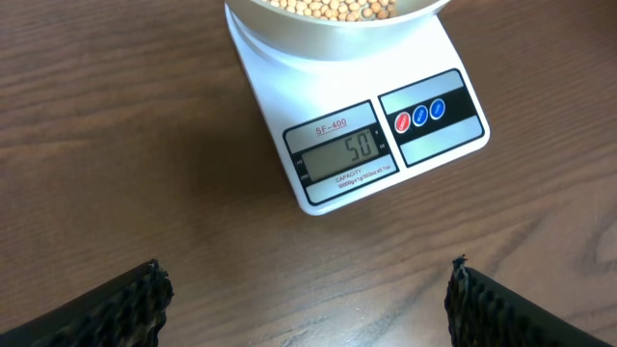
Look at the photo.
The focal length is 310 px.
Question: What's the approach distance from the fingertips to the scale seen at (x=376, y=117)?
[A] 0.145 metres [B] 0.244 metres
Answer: [A] 0.145 metres

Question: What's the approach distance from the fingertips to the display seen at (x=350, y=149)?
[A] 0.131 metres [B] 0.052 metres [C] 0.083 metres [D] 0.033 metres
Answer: [A] 0.131 metres

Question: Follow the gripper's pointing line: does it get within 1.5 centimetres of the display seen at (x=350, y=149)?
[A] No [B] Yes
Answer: [A] No

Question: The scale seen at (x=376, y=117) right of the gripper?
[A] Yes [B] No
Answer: [A] Yes

